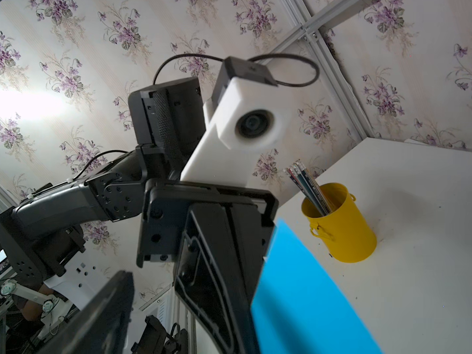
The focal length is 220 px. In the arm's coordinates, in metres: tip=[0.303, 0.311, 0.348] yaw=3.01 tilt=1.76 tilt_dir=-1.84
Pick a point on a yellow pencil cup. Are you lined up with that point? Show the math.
Yellow pencil cup: at (343, 230)
Going straight down, the gripper lands: below the image
Offset right in the image ≈ 0.119 m
Offset up in the image ≈ 0.290 m
Image right, in the arm's axes = (cos(yaw), sin(yaw)) = (cos(3.01), sin(3.01)) = (-0.991, 0.131)
Image up, in the arm's axes = (-sin(yaw), cos(yaw)) = (-0.131, -0.991)
Move = offset right × image right + offset up × image up = 0.119 × (-0.991, 0.131) + 0.290 × (-0.131, -0.991) = (-0.156, -0.272) m
Goal = tip + move = (0.303, 0.311) + (-0.156, -0.272) = (0.147, 0.039) m
Distance to move = √((-0.156)² + (-0.272)²) = 0.314 m
Lined up (within 0.02 m)? 0.314 ≥ 0.02, so no
